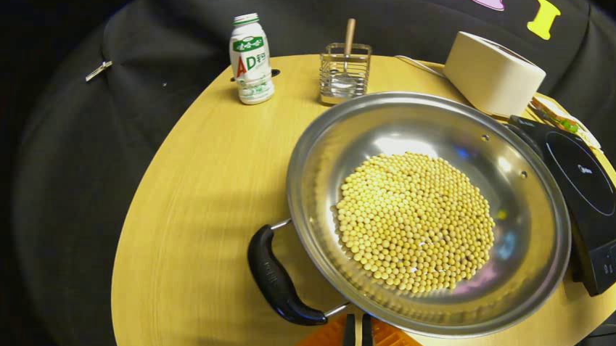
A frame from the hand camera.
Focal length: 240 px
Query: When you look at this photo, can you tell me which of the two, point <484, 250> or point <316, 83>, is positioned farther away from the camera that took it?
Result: point <316, 83>
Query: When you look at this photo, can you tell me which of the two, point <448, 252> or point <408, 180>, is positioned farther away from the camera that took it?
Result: point <408, 180>
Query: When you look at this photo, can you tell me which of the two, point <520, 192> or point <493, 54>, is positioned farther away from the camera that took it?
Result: point <493, 54>
